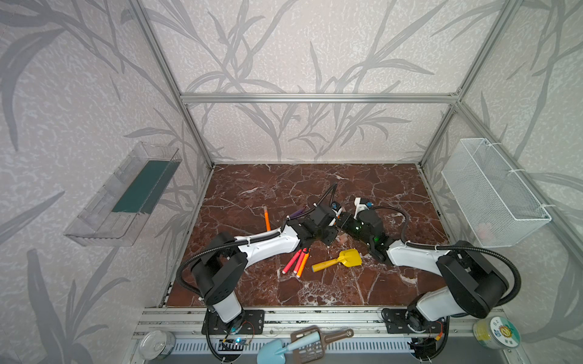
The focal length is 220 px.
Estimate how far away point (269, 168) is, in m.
1.221
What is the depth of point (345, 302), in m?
0.796
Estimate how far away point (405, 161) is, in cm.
128.7
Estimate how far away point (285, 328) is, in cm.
74.4
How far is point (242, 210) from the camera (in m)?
1.047
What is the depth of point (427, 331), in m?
0.730
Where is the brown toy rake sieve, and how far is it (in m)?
(298, 334), 0.729 m
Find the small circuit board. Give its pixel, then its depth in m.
(241, 342), 0.715 m
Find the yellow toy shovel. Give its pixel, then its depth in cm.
(350, 257), 89.8 cm
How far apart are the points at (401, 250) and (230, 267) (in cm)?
44.3
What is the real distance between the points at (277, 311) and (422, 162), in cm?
105.8
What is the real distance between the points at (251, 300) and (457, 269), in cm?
65.9
